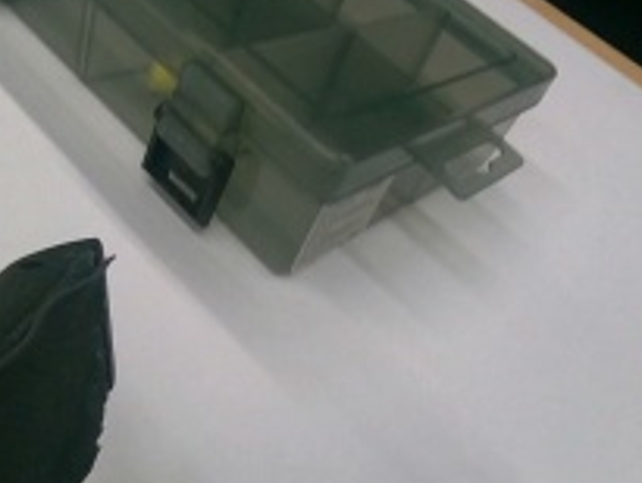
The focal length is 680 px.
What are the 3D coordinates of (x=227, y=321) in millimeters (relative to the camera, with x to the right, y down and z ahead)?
(-24, 20, 174)

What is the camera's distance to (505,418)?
0.185 metres

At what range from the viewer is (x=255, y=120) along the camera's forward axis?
16.8cm

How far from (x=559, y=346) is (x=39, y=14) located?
0.649 ft

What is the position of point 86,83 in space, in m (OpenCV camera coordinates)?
(-0.075, -0.051, 0.217)

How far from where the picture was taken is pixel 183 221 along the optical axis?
0.633 feet

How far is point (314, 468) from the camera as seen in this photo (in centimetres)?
15.4

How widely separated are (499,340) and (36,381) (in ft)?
0.518

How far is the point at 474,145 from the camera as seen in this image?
20.9cm

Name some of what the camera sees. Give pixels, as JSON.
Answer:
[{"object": "box", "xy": [245, 42]}]

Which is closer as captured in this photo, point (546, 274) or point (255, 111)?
point (255, 111)

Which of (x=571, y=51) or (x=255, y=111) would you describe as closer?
(x=255, y=111)

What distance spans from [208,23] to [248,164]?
0.041 meters

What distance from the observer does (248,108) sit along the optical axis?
169 millimetres

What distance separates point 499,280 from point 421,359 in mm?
52

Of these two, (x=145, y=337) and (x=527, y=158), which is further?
(x=527, y=158)

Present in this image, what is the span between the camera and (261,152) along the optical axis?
17.1 centimetres

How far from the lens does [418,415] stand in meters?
0.175
